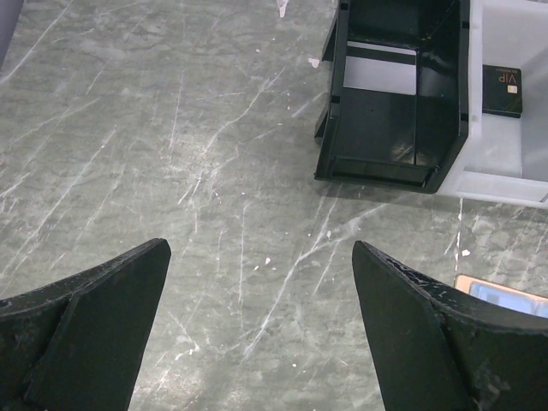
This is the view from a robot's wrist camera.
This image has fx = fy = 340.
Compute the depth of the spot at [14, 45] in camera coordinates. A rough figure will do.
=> ~0.35 metres
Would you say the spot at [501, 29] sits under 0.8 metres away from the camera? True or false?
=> true
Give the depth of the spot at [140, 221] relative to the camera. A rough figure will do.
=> ~0.33 metres
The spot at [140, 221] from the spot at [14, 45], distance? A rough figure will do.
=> ~0.24 metres
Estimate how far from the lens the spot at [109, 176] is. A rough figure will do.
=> ~0.34 metres
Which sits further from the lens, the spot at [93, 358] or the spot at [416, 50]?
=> the spot at [416, 50]
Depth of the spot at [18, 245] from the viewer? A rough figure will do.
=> ~0.32 metres
